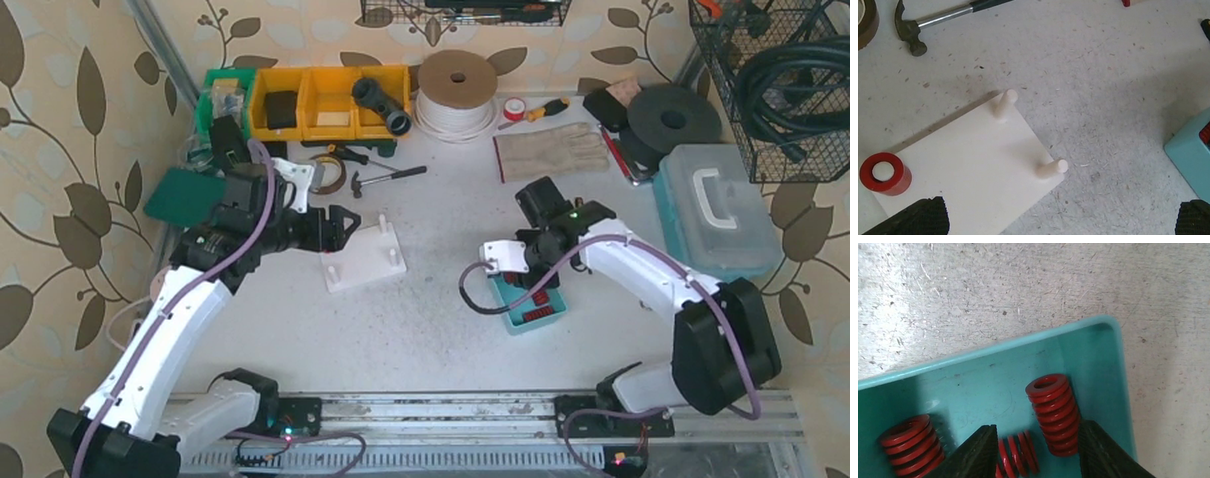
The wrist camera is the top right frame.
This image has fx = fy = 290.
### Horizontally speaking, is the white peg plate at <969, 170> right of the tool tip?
no

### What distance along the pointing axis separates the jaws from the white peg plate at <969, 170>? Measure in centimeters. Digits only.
16.6

